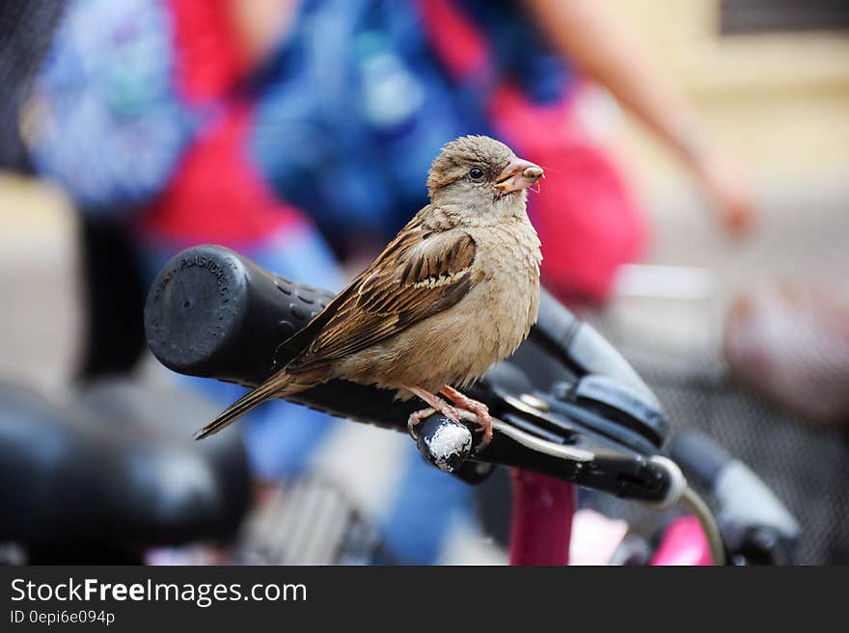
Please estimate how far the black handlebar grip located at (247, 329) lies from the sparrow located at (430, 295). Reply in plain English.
The distance separating the black handlebar grip located at (247, 329) and the sparrow located at (430, 295) is roughly 6.4 centimeters.
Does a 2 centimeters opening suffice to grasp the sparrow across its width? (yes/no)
No.
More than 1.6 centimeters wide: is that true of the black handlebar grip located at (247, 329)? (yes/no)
Yes.
